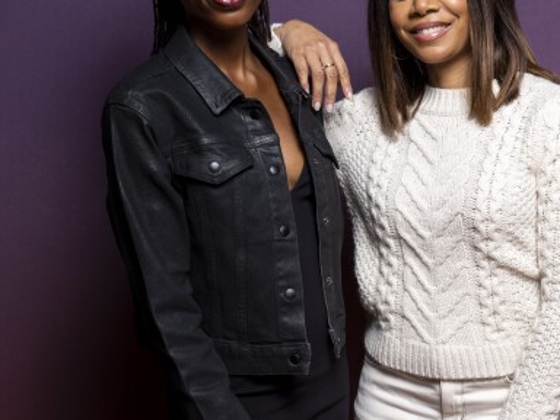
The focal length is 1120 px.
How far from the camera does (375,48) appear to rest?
6.77 feet

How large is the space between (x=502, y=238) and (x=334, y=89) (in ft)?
1.38

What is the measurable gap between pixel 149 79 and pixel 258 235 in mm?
303

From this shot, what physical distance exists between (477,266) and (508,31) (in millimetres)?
421

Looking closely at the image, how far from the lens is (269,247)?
6.00 feet

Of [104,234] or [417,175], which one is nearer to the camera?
[417,175]

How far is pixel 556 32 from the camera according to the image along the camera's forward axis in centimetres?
253

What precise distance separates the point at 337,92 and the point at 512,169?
531 millimetres

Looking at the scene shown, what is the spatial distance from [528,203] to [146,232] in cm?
66

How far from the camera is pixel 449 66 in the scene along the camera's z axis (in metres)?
2.02

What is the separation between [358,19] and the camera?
2.55 m

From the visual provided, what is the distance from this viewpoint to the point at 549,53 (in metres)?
2.54

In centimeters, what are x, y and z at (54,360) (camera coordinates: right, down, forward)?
(-52, 35, 263)

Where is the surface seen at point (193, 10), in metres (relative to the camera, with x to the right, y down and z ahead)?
(-0.14, -0.33, 1.85)

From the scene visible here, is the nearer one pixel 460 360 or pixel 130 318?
pixel 460 360

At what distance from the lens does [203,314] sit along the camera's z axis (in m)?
1.86

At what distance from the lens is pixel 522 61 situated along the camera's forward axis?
196 cm

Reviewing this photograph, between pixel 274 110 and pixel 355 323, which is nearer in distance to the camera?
pixel 274 110

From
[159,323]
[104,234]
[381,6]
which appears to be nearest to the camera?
[159,323]

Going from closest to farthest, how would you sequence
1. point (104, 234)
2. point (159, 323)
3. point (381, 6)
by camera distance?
point (159, 323) → point (381, 6) → point (104, 234)

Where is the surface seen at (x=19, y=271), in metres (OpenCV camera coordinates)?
(-0.59, 0.14, 2.60)

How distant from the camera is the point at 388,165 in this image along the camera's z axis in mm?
2034

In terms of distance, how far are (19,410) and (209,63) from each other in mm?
1173
